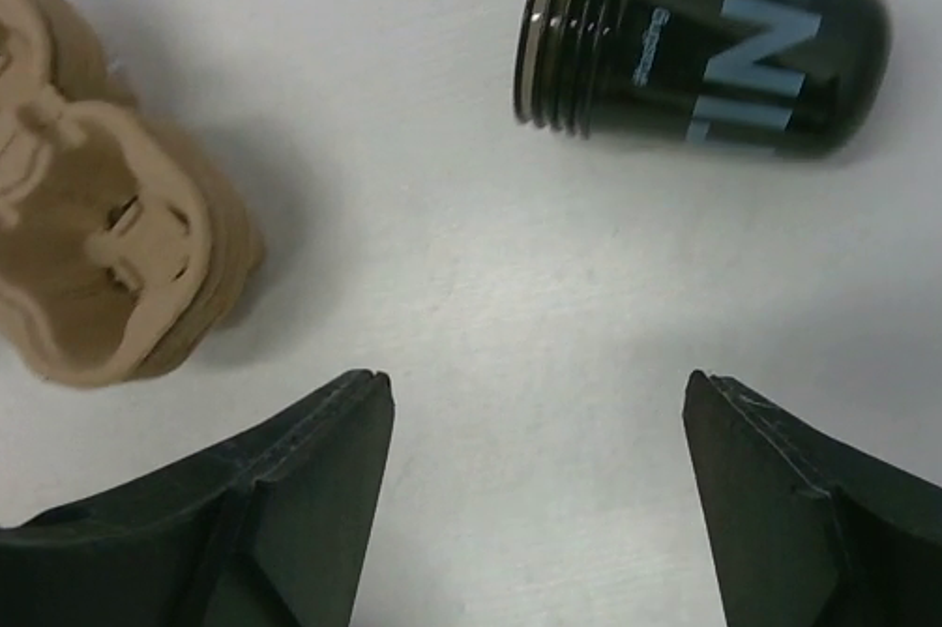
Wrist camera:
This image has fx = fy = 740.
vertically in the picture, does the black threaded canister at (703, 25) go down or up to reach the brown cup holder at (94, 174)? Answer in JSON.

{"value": "down"}

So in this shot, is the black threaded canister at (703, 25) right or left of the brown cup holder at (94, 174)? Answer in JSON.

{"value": "right"}

